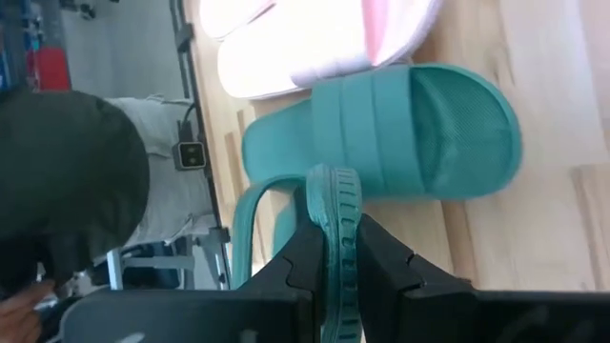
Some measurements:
Query: Guess how far the spot at pixel [385, 58] is from the lens. Report lengths in cm.
Result: 23.0 cm
Query: checking depth order, the spot at pixel [147, 34] or the spot at pixel [117, 33] nearer the camera?
Result: the spot at pixel [147, 34]
Query: How far is the spot at pixel [585, 124] from where the picture was taken? Report lengths in cm.
Result: 21.5 cm
Query: How far apart are the spot at pixel [117, 33] and the spot at pixel [148, 27] in real space, point to point? Report lengths in cm.
Result: 67.0 cm
Query: How far from the camera would you say the spot at pixel [359, 117] is? Report lengths in cm.
Result: 21.8 cm
Query: I want to know how far the spot at pixel [148, 27] is from the camera. Report lengths in cm.
Result: 240.5 cm
